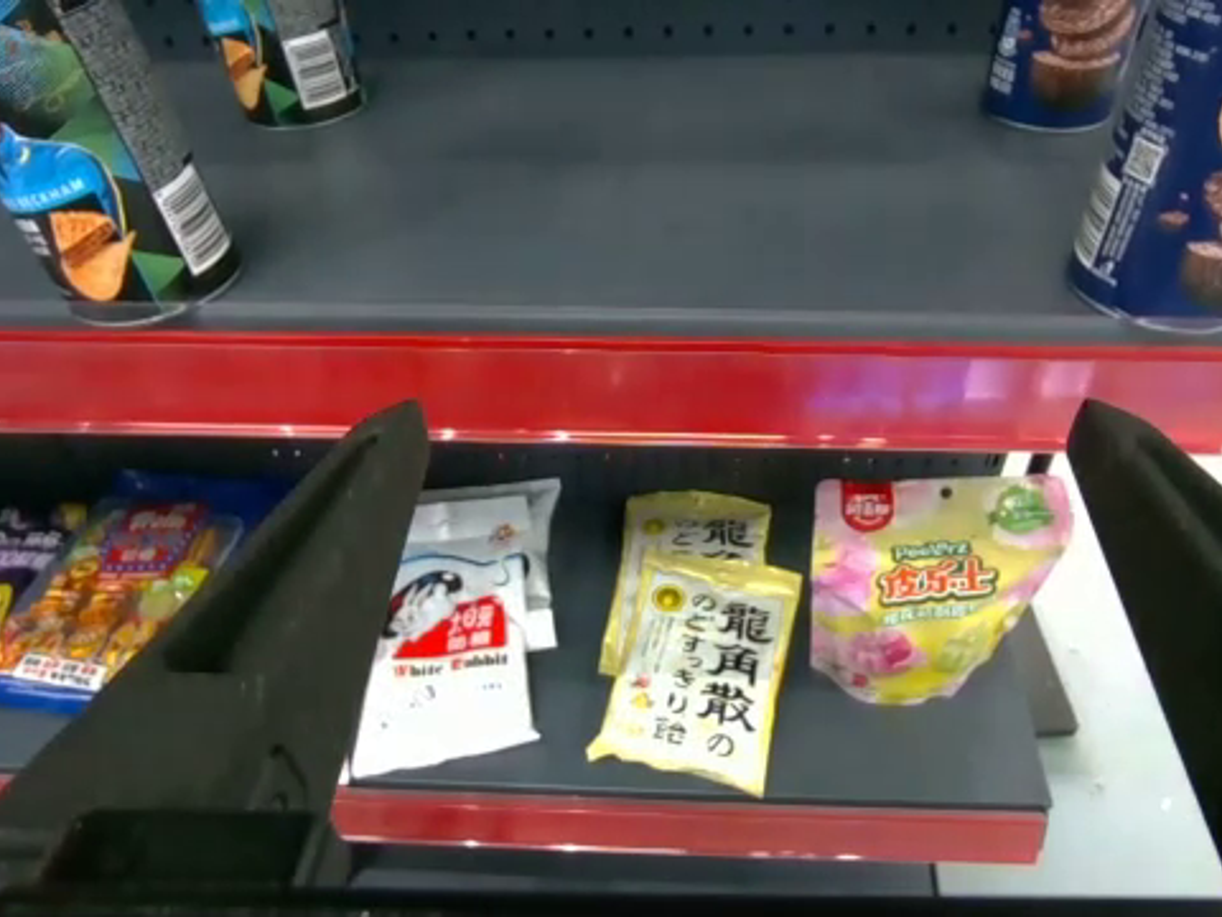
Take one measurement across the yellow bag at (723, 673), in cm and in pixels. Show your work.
Physical size ≈ 12.4 cm
Edge pixels: (625, 652), (779, 685)
Apparent size = sqrt((779 - 625)^2 + (685 - 652)^2) = 157 px
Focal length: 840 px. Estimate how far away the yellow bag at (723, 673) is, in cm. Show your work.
Distance = focal length * physical size / apparent size = 840 * 12.4 / 157 = 66.3 cm
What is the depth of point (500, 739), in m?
0.632
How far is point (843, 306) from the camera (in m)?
0.310
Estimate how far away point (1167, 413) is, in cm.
30.9
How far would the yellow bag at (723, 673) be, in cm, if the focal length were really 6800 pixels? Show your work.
Distance = focal length * physical size / apparent size = 6800 * 12.4 / 157 = 537.1 cm
